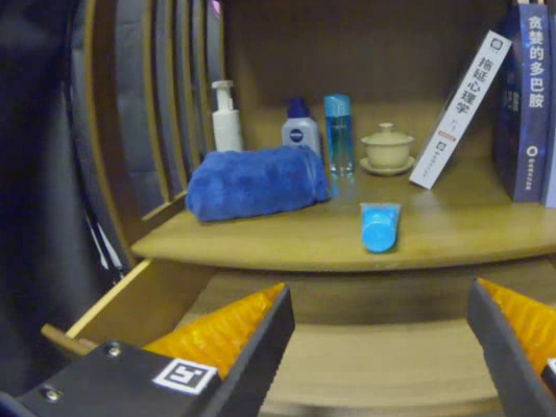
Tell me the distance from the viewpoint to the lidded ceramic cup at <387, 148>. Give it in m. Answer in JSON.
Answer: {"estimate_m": 0.471}
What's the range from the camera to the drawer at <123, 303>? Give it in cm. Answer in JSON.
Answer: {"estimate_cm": 31.8}
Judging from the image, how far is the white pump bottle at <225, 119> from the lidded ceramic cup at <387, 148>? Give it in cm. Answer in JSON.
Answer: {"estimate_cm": 25.7}
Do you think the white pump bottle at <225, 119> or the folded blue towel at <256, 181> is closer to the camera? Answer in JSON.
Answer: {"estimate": "folded blue towel"}
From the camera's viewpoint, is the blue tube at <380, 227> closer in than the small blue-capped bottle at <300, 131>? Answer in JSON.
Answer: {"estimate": true}
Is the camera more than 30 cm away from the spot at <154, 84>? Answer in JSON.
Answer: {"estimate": true}
